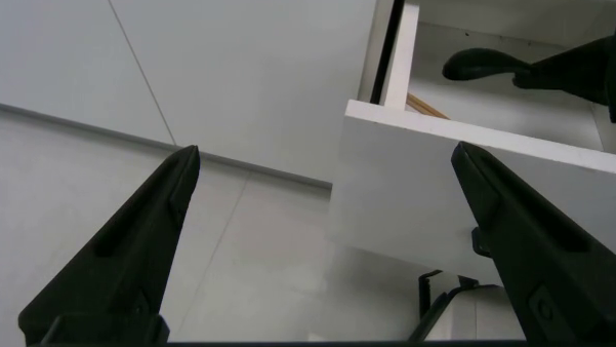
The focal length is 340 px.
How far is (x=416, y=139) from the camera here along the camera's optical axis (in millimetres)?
245

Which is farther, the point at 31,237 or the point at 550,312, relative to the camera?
the point at 31,237

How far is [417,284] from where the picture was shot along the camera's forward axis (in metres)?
0.706

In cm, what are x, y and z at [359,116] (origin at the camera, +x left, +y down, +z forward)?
(-3.8, -4.2, 24.6)

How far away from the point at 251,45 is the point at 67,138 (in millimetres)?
739

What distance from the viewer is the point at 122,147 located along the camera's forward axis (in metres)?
0.899

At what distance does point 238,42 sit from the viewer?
491 millimetres

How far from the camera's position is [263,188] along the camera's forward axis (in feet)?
2.731

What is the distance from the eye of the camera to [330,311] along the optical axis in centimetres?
66.3

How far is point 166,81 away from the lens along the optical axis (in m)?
0.604

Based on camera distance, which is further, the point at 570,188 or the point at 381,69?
the point at 381,69

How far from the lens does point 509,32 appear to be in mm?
552

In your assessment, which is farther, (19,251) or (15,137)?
(15,137)

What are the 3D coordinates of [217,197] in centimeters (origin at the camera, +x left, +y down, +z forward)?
(22.1, 5.9, 81.4)

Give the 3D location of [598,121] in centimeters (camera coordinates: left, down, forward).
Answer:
(-39.9, -7.1, 45.7)

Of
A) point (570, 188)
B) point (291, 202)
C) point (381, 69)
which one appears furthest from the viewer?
point (291, 202)

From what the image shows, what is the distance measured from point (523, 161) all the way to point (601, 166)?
0.046 m

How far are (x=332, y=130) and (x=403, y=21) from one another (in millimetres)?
238

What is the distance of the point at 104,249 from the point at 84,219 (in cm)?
84.4

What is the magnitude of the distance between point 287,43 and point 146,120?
42.1cm

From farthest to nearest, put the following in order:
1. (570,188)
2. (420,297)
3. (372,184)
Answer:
1. (420,297)
2. (372,184)
3. (570,188)

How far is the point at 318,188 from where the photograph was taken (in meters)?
0.837

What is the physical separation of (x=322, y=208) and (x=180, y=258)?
0.339 m
